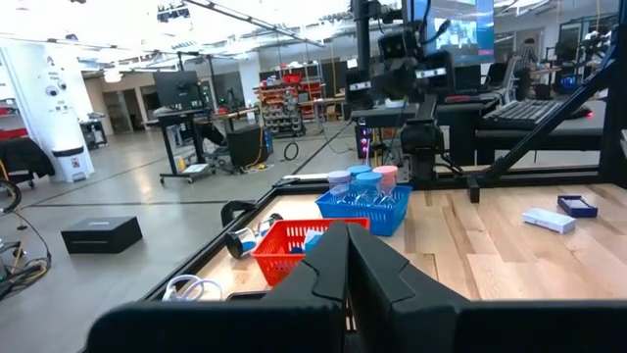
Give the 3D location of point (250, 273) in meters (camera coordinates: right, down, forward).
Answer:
(-0.098, 0.140, 0.473)

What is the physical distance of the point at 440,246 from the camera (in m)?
0.470

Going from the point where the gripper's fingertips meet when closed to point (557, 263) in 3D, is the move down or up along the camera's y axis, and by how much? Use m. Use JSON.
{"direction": "down", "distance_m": 0.088}

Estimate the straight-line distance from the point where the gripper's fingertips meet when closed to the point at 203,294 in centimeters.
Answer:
37.0

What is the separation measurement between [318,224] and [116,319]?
1.538 ft

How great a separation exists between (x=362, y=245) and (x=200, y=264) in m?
0.475

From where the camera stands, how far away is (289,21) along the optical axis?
4421 millimetres

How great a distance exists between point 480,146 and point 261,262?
2.665ft

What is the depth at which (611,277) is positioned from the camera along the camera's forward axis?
366mm

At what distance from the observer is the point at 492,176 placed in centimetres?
67.3

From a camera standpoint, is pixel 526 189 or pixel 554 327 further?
pixel 526 189

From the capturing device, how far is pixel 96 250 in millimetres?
2316

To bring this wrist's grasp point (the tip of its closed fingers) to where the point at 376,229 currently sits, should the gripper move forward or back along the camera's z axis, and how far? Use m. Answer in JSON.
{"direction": "forward", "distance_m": 0.429}

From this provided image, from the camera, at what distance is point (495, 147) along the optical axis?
927 mm

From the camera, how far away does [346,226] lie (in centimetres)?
10.0

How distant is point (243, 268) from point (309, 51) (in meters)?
4.573

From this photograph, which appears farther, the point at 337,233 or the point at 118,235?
the point at 118,235

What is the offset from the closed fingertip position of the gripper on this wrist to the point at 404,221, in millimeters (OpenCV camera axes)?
(148, 56, 461)

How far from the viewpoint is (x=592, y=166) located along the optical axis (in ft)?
2.129

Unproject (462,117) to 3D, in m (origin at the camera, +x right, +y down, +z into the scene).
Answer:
(0.448, -0.190, 0.965)

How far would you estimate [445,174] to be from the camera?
738 mm

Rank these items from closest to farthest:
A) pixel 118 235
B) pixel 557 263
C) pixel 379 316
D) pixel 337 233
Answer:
pixel 379 316
pixel 337 233
pixel 557 263
pixel 118 235

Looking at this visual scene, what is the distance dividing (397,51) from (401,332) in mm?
544

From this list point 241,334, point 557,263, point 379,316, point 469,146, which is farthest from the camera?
point 469,146

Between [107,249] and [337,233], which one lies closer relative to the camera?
[337,233]

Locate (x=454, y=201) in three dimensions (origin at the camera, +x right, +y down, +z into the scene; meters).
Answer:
(0.271, 0.043, 0.621)

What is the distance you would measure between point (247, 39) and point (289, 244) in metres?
4.607
